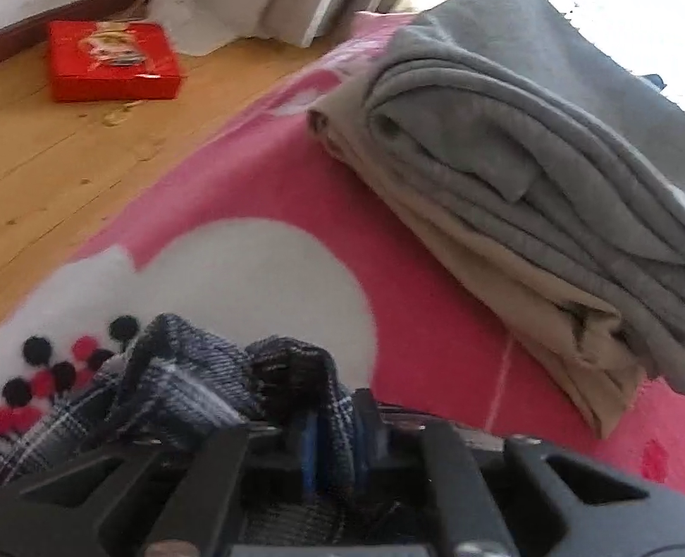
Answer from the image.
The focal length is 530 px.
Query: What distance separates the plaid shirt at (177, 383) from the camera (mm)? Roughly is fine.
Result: 110 millimeters
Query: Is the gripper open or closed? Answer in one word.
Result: Closed
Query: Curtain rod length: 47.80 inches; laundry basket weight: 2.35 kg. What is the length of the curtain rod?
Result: 47.80 inches
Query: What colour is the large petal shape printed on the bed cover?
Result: Greyish white
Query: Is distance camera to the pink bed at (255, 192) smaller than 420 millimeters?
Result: Yes
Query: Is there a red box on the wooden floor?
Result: Yes, there is.
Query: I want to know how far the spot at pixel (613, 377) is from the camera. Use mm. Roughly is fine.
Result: 249 millimeters
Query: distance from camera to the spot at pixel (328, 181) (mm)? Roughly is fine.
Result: 250 millimeters
